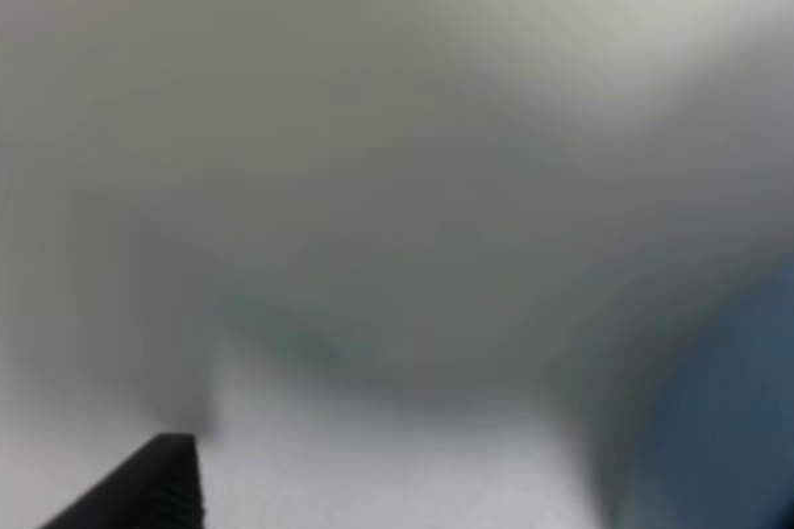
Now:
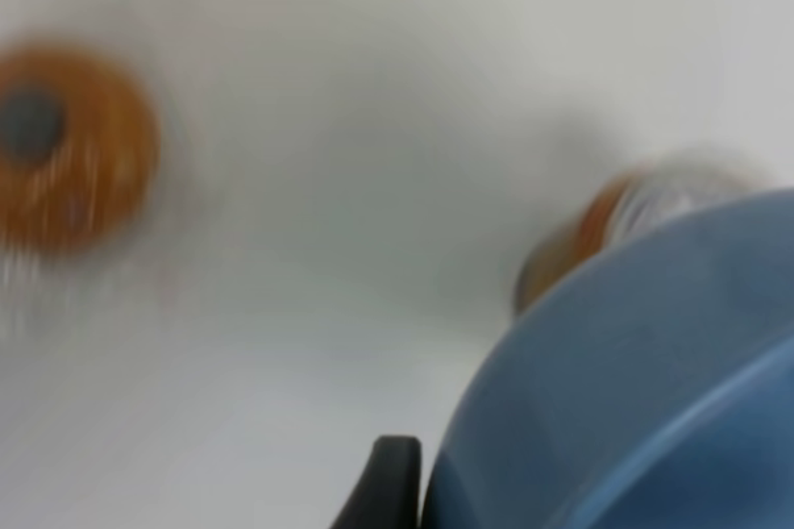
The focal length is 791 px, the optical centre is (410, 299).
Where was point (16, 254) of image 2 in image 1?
out of view
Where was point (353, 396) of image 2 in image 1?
out of view
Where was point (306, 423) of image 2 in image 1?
out of view
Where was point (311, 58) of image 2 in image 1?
out of view
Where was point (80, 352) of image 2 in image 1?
out of view
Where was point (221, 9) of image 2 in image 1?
out of view
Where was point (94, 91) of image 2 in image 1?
out of view
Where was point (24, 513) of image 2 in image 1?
out of view
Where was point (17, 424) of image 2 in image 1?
out of view
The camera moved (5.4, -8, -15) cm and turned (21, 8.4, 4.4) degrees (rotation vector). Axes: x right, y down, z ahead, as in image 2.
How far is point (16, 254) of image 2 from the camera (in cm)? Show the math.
Same point in image 1: out of view, so can't triangulate
Depth ≈ 28.0 cm
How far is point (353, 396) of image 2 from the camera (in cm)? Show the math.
Same point in image 1: out of view, so can't triangulate
Depth ≈ 29.8 cm
